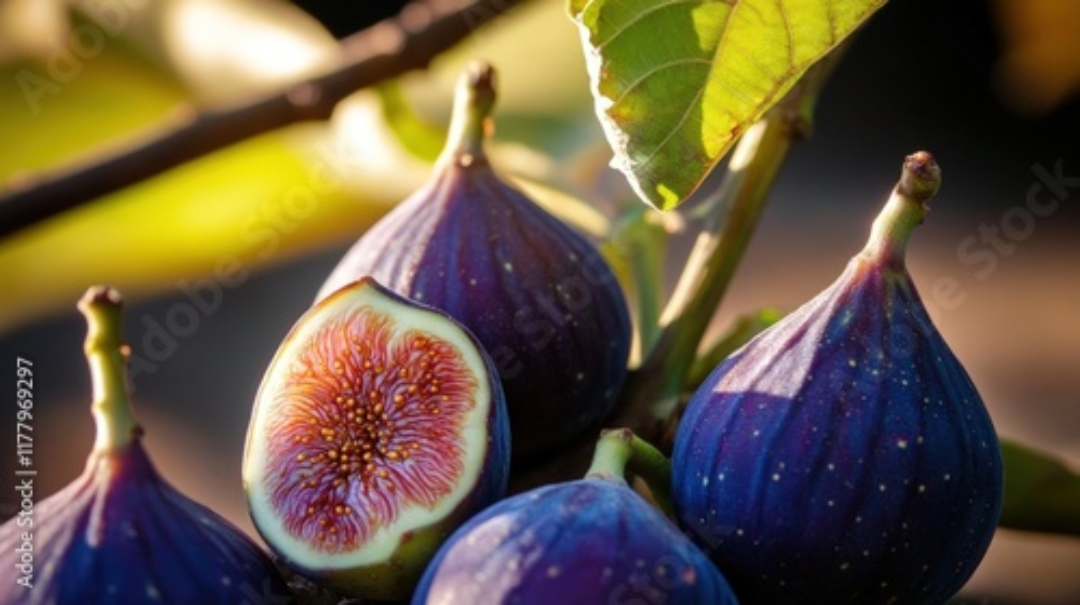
Camera distance of the fig near (504, 279)? I need it in cm. Answer: About 38.3 centimetres
Camera distance of the spot at (703, 68)? I need it in cm. Answer: About 37.3 centimetres
Camera distance of the fig cut in half near (372, 441)? I need it in cm. Answer: About 37.4 centimetres
Camera distance of the spot at (525, 448)? I need it in cm. Answer: About 39.2 centimetres
Camera distance of the spot at (763, 506)? I need it in cm. Answer: About 34.7 centimetres
Camera distance of the spot at (500, 342)? I need it in cm. Answer: About 37.9 centimetres
Estimate the real-world distance between the fig near (504, 279) and the fig cut in half near (372, 441). I need it in cm. Answer: About 3.4 centimetres
